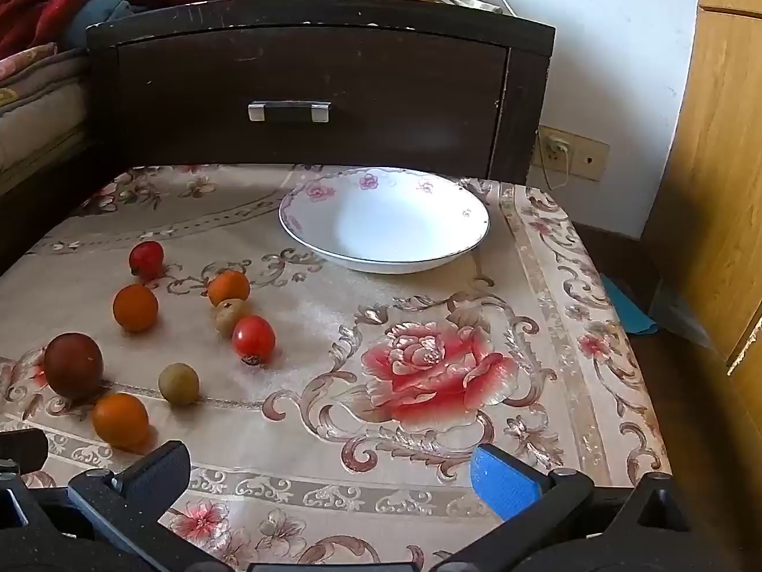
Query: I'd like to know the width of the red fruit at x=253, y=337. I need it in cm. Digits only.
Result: 2.8
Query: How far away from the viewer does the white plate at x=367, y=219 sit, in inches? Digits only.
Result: 16.0
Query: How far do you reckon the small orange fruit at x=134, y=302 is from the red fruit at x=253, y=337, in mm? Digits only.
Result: 100
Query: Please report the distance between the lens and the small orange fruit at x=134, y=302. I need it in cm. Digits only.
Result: 29.0
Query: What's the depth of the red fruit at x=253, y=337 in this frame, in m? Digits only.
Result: 0.270
